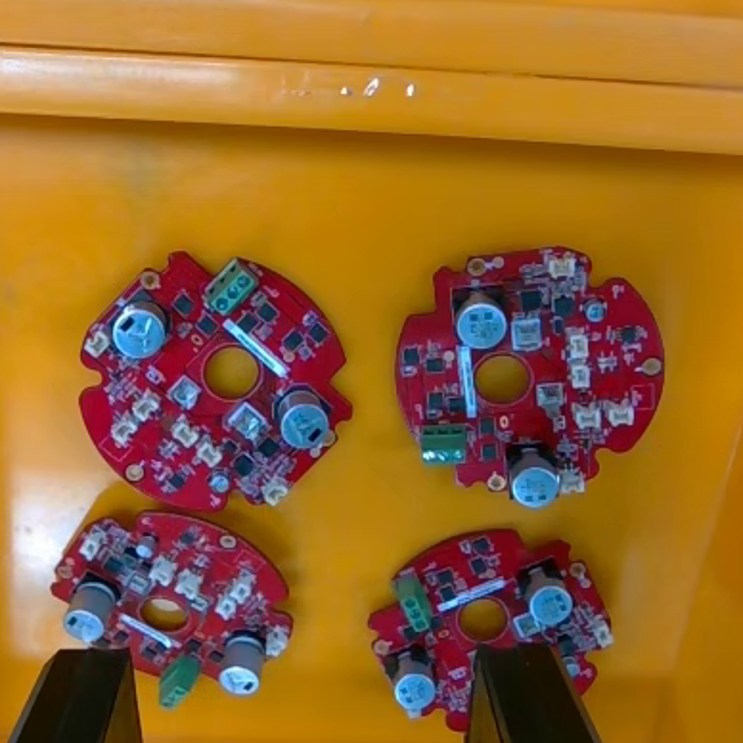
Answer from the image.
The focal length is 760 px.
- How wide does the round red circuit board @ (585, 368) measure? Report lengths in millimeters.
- Approximately 85 mm
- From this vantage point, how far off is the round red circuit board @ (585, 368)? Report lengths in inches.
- Approximately 10.0 in
